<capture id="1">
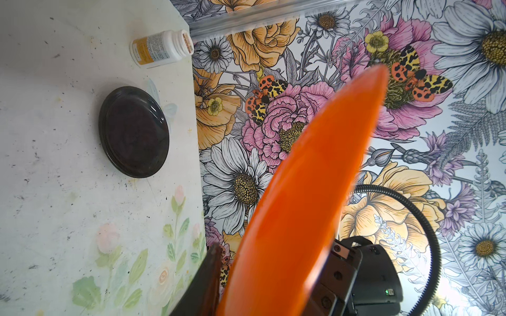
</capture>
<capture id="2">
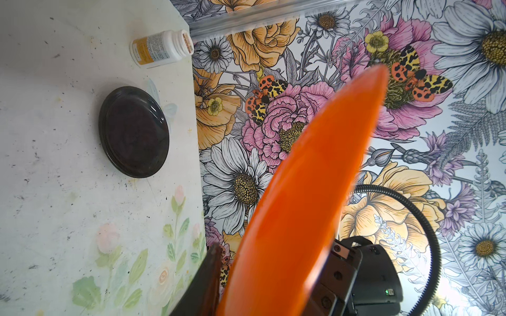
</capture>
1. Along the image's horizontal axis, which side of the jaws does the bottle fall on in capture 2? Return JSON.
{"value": "left"}
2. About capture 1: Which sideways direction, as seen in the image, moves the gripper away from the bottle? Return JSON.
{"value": "right"}
